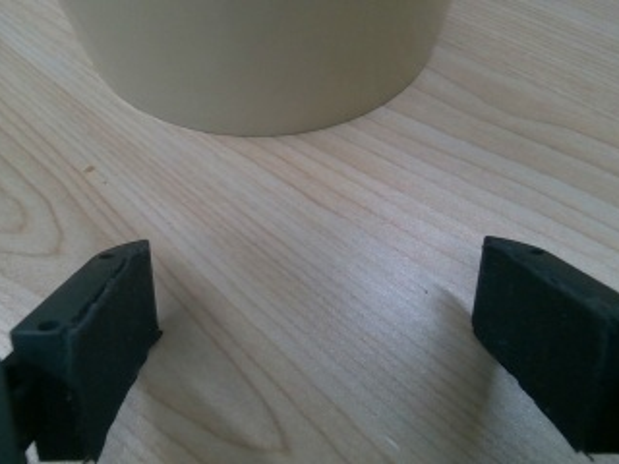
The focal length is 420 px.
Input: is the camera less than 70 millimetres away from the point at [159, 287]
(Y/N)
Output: N
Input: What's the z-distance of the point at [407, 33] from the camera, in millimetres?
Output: approx. 122 millimetres
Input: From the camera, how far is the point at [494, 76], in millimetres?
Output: approx. 149 millimetres
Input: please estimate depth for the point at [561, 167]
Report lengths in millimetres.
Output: approx. 131 millimetres
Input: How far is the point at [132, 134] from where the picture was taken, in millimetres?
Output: approx. 128 millimetres
